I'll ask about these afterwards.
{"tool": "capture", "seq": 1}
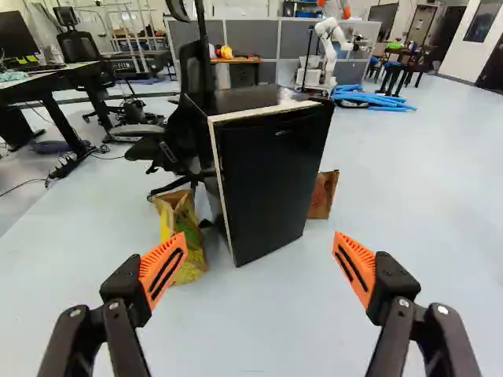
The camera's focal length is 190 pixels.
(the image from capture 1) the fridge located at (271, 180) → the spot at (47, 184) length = 83 inches
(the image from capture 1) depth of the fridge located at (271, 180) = 30 inches
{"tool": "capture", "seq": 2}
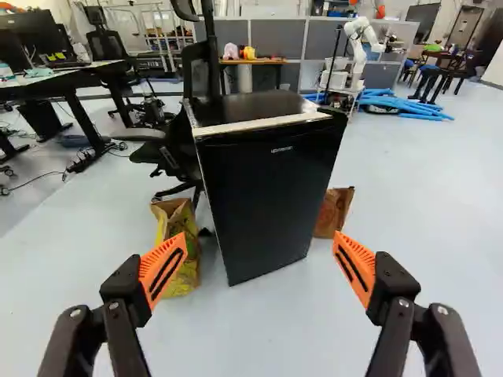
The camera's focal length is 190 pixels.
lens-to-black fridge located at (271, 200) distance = 26 inches
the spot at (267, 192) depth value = 25 inches
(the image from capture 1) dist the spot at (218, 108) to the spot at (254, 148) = 7 inches
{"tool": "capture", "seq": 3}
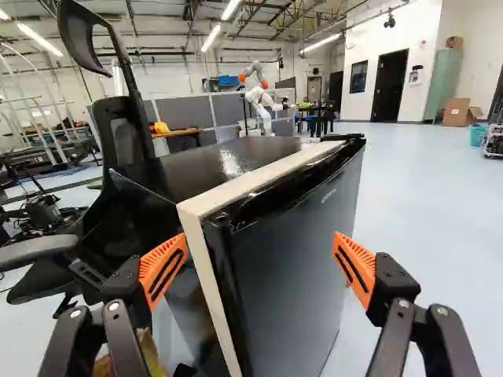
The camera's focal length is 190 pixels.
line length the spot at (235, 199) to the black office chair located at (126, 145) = 22 inches
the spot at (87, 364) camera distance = 4 inches
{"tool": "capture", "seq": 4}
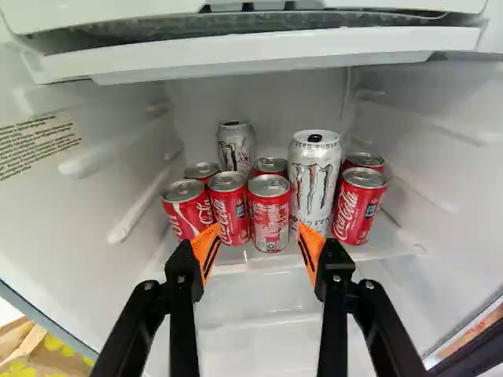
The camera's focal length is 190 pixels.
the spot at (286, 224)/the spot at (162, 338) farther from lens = the spot at (162, 338)
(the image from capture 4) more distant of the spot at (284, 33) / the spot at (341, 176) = the spot at (341, 176)
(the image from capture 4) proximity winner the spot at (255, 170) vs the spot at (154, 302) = the spot at (154, 302)
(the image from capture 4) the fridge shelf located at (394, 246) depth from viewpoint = 11 inches
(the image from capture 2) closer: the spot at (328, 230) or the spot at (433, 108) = the spot at (328, 230)
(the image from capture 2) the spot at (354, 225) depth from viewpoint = 50 inches
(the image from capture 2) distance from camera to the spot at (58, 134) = 101 inches
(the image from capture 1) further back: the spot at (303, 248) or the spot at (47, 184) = the spot at (47, 184)
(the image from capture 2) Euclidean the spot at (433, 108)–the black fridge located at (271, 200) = 147 inches
